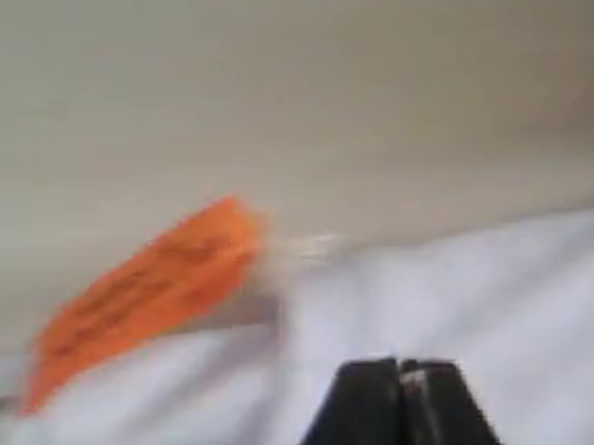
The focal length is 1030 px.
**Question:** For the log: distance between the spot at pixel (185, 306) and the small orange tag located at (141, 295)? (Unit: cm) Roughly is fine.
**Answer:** 1 centimeter.

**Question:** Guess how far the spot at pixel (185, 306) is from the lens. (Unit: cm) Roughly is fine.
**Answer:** 21 centimeters.

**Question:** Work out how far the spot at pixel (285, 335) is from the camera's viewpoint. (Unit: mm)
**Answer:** 232 millimeters.

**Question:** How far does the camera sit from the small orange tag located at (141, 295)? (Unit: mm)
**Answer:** 207 millimeters.

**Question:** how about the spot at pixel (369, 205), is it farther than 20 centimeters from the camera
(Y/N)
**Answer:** Y.

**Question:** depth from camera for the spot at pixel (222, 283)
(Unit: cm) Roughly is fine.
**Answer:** 21 centimeters.

